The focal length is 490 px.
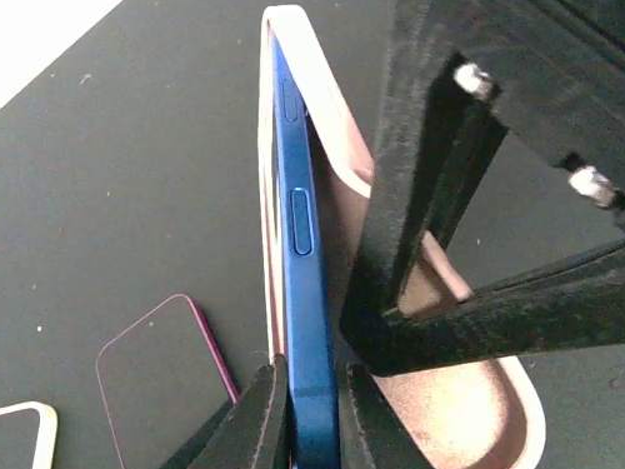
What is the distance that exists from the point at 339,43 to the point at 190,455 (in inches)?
11.04

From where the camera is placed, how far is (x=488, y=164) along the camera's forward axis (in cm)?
10.2

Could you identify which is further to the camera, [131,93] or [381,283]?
[131,93]

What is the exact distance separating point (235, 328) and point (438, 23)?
0.234 metres

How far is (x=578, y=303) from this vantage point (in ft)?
0.214

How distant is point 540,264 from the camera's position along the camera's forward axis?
9.00 inches

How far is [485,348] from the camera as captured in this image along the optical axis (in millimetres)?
82

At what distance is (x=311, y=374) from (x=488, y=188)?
20.3cm

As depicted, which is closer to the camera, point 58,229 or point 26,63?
point 58,229

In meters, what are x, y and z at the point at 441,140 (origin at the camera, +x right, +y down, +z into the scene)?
(0.021, -0.015, 0.081)

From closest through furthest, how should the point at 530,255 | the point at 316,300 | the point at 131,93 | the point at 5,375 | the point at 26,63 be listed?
the point at 316,300 < the point at 530,255 < the point at 5,375 < the point at 131,93 < the point at 26,63

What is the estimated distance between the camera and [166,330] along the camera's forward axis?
282mm

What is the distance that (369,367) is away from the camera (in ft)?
0.346

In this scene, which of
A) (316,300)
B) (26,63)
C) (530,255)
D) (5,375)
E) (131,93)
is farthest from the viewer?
(26,63)

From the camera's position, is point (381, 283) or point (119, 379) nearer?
point (381, 283)

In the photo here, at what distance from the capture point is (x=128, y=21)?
1.579 feet

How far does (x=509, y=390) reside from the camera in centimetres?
8.9

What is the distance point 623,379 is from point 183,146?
30.2cm

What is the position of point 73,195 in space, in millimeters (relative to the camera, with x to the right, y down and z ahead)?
(-191, -31, 387)

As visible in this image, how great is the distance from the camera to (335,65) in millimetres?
340

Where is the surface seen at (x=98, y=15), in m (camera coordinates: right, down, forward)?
(-0.227, -0.232, 0.508)

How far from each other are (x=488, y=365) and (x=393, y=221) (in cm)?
3.3

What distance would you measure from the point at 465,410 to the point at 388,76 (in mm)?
63
